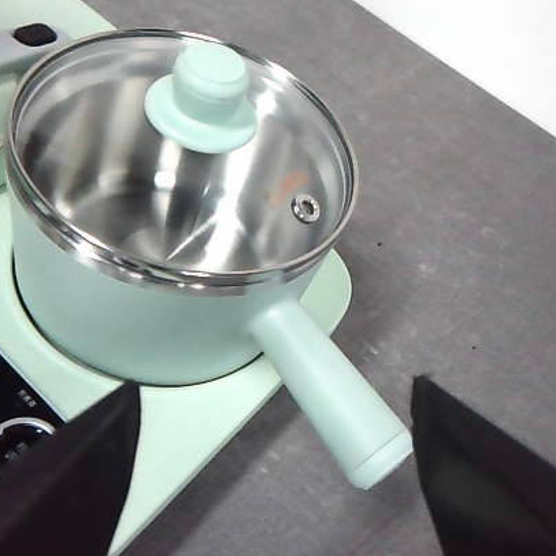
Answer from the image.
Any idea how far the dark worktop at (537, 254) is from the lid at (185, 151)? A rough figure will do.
Around 38 cm.
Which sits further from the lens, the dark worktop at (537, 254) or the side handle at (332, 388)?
The dark worktop.
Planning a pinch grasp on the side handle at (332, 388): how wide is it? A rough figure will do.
Around 3 cm.
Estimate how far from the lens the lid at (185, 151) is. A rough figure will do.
Around 26 cm.
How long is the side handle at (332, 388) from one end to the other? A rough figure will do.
Around 8 cm.
